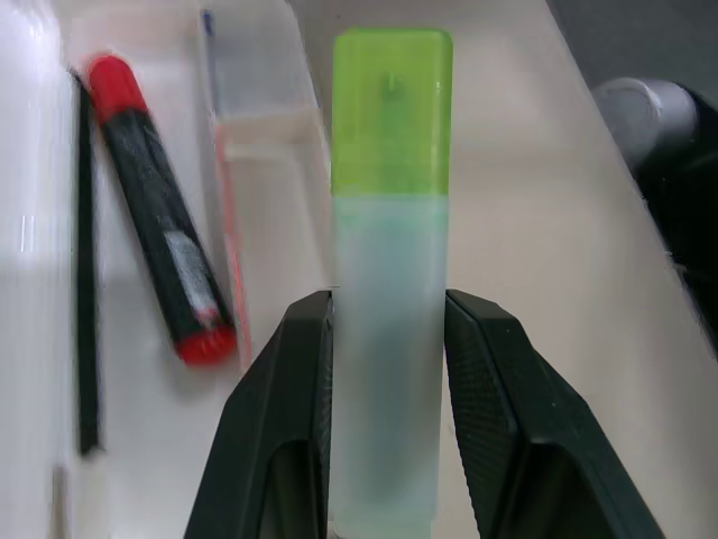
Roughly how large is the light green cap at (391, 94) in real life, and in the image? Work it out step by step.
Real span ≈ 3.4 cm
Edge pixels: (390, 193), (393, 29)
Span in pixels = √((393 - 390)² + (193 - 29)²) = 164 px
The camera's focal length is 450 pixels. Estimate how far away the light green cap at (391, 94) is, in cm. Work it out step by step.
Distance = focal length × real span / span in pixels = 450 × 3.4 / 164 = 9.3 cm
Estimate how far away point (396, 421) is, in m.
0.092
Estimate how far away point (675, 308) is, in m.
0.179
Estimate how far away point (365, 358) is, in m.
0.091
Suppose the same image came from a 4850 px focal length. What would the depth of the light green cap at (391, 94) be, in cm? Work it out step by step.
Distance = focal length × real span / span in pixels = 4850 × 3.4 / 164 = 100.5 cm
